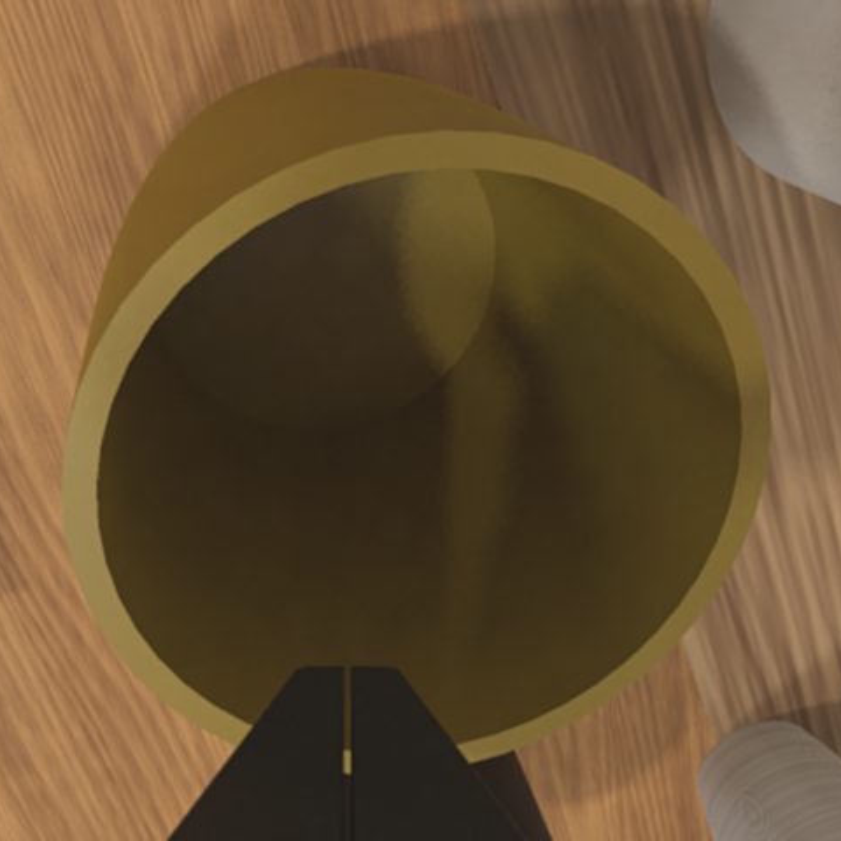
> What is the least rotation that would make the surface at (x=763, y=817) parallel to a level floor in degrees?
85 degrees
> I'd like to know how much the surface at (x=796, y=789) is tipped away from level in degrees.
84 degrees
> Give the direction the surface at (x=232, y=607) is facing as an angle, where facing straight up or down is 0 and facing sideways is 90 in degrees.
89 degrees
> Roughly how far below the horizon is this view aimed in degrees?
62 degrees
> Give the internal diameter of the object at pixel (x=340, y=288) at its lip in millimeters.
91 millimeters
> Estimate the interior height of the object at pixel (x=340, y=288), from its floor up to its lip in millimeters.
109 millimeters
